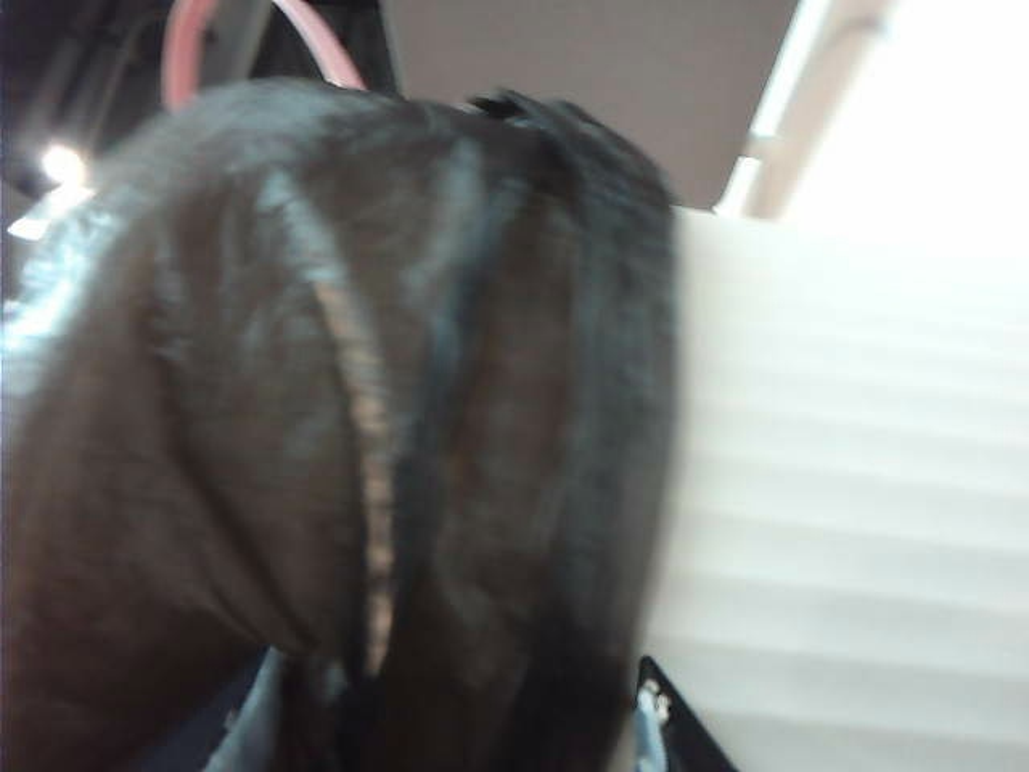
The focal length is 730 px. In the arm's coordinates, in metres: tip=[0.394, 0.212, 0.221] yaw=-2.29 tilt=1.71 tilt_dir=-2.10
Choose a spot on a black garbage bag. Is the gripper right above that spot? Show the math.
Black garbage bag: at (323, 452)
Spot straight below the gripper: (519, 678)
Gap right in the image ≈ 0.017 m (measured in the arm's xy plane; from this camera angle, the point appears left of the landing spot)
Gap up in the image ≈ -0.020 m (measured in the arm's xy plane; from this camera angle, the point appears above the landing spot)
Image right, in the arm's axes = (cos(yaw), sin(yaw)) = (cos(-2.29), sin(-2.29)) = (-0.659, -0.752)
Image up, in the arm's axes = (-sin(yaw), cos(yaw)) = (0.752, -0.659)
Move = gap right · image right + gap up · image up = 0.017 · (-0.659, -0.752) + (-0.020) · (0.752, -0.659) = (-0.026, 0.000) m
Goal = tip + move = (0.394, 0.212) + (-0.026, 0.000) = (0.368, 0.212) m
Length of the move = √((-0.026)² + 0.000²) = 0.026 m
Lined up (within 0.02 m)? 0.026 ≥ 0.02, so no
